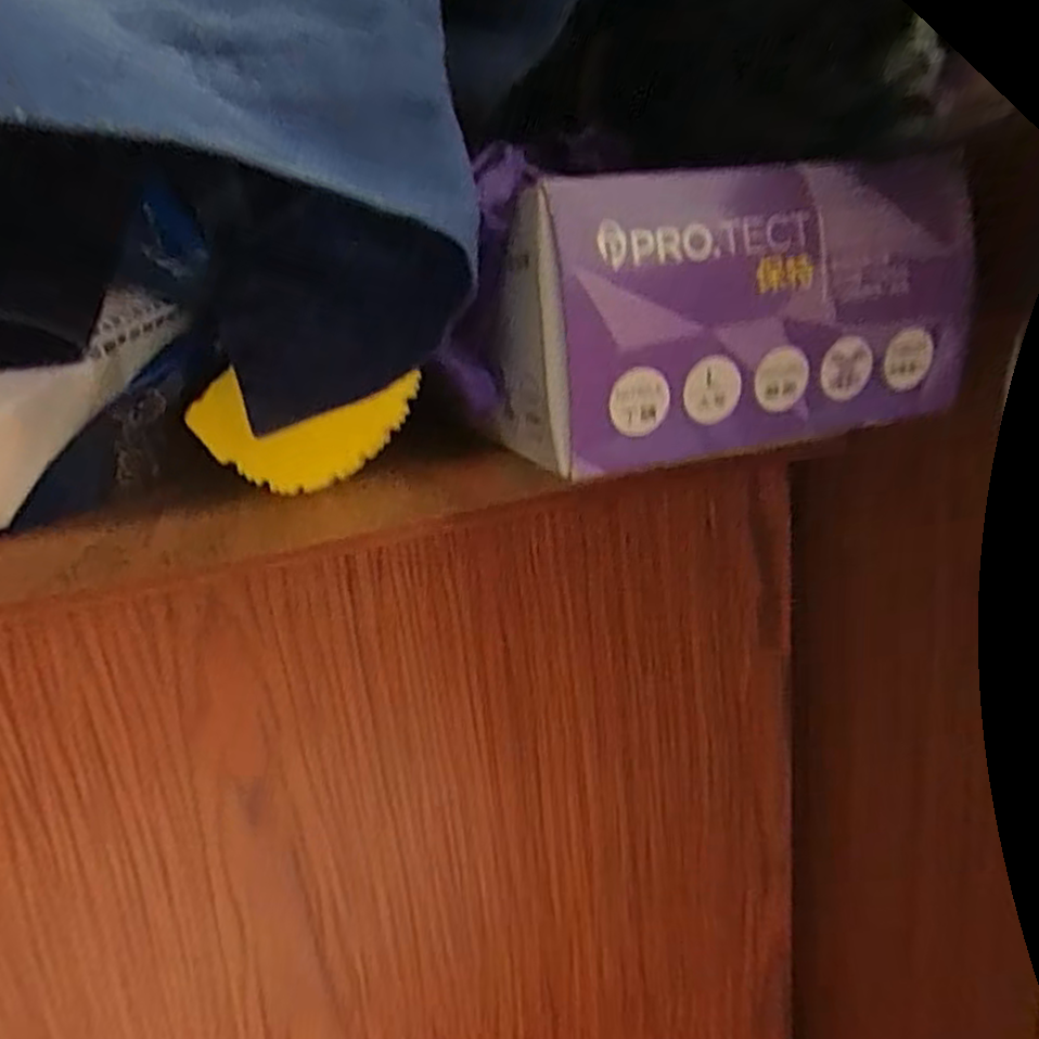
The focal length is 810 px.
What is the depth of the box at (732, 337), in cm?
21.6
